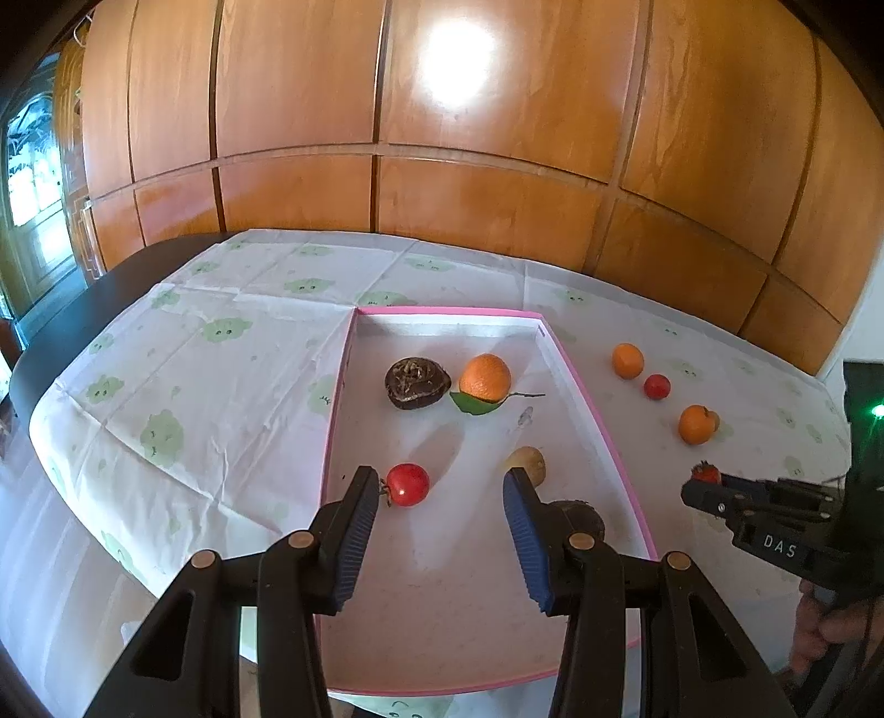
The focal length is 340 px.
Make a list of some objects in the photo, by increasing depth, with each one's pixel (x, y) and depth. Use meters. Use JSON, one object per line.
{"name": "red tomato", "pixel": [705, 471], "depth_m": 0.174}
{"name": "red tomato", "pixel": [407, 484], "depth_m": 0.191}
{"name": "brown potato", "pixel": [530, 459], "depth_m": 0.209}
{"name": "orange fruit", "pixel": [486, 377], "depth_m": 0.247}
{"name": "orange fruit", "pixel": [696, 424], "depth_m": 0.255}
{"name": "green leaf", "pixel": [467, 403], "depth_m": 0.256}
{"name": "red tomato", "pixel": [657, 386], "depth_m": 0.300}
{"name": "orange fruit", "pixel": [627, 360], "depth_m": 0.314}

